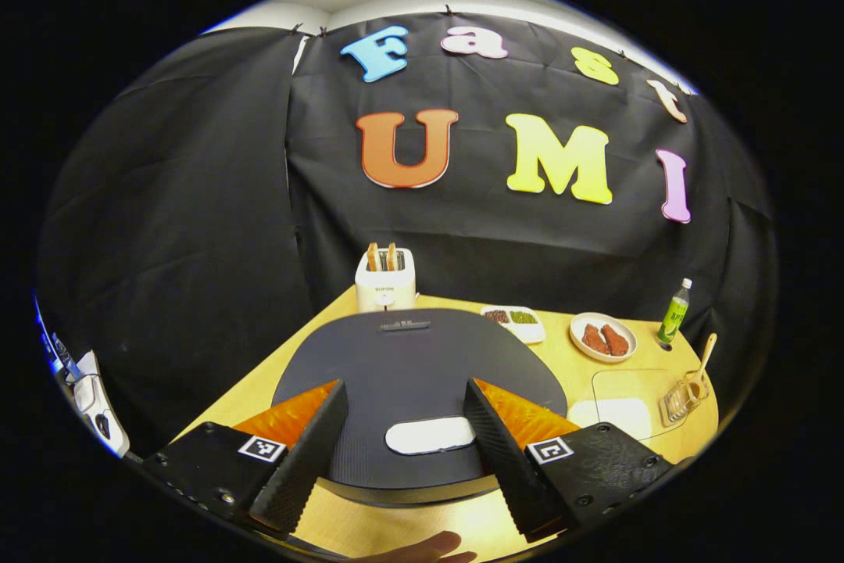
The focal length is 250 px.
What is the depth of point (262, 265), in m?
0.716
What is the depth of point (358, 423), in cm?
12.2
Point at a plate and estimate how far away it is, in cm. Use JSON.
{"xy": [603, 337], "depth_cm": 48.9}
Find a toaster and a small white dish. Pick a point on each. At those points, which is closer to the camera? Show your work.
Toaster: pixel (385, 280), depth ≈ 47.1 cm
Small white dish: pixel (516, 320), depth ≈ 58.5 cm
Compare the depths: 47.1 < 58.5
Closer: toaster
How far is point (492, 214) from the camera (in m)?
0.689
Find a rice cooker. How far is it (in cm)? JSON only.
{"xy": [418, 375], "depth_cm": 17.0}
